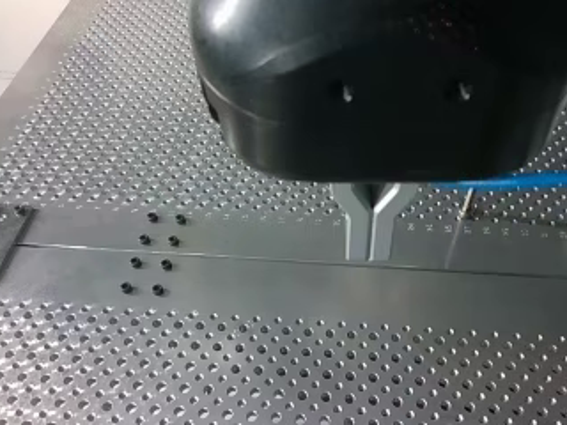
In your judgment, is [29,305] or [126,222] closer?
[29,305]

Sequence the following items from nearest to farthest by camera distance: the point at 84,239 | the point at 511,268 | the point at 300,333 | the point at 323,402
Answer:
the point at 323,402
the point at 300,333
the point at 511,268
the point at 84,239

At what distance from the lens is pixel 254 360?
1.559 feet

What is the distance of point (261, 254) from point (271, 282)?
0.04m

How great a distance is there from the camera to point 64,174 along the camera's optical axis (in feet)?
2.11

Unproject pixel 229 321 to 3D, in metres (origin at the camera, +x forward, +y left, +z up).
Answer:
(0.503, 0.050, -0.101)

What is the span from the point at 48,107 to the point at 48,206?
7.09 inches

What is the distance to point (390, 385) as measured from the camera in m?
0.45

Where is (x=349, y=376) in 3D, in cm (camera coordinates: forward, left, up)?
(46.4, -5.8, -14.3)

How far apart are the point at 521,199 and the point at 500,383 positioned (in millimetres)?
229

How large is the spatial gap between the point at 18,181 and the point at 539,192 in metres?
0.59

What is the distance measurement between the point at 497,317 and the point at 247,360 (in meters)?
0.23

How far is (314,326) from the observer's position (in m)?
0.49

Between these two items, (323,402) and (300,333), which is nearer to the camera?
(323,402)

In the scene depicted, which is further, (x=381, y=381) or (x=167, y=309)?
(x=167, y=309)

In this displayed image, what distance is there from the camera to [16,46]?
166.3 cm

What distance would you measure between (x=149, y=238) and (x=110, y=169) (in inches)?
4.84

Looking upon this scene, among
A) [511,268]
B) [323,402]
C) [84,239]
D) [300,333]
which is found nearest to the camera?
[323,402]

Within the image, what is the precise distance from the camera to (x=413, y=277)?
1.722ft

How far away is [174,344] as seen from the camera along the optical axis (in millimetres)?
494

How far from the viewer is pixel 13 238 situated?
57.9 centimetres

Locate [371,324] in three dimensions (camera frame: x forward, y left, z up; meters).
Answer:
(0.492, -0.081, -0.105)

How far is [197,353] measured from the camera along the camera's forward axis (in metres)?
0.48
